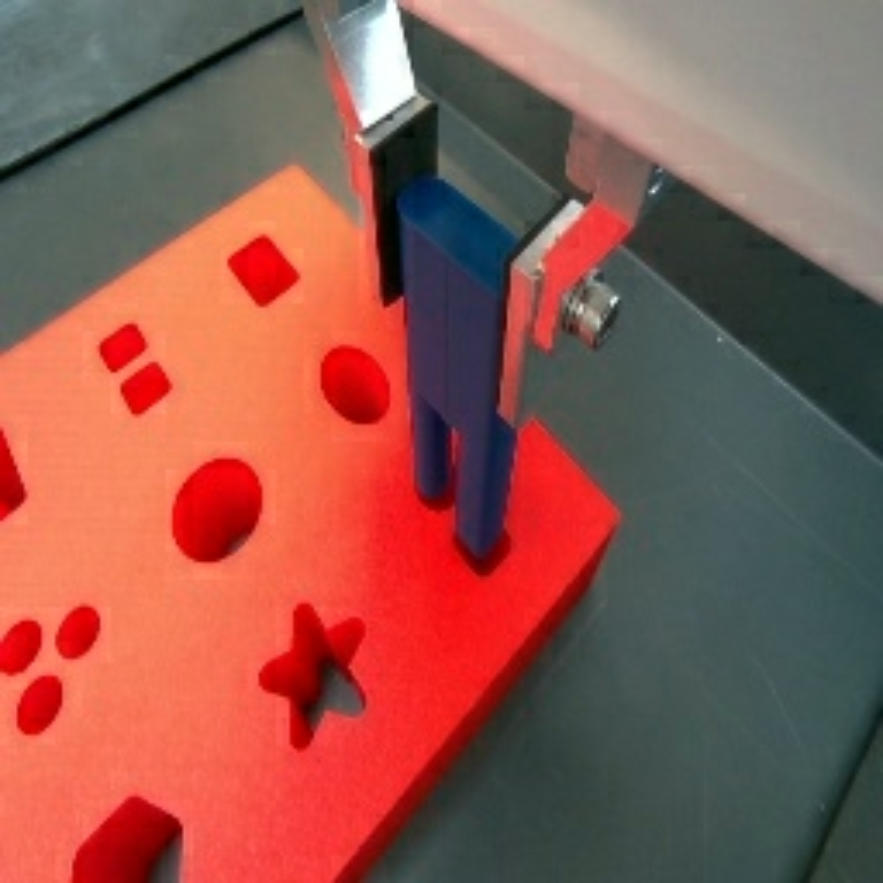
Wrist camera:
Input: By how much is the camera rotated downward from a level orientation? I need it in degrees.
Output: 56
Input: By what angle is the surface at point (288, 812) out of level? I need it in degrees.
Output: 1
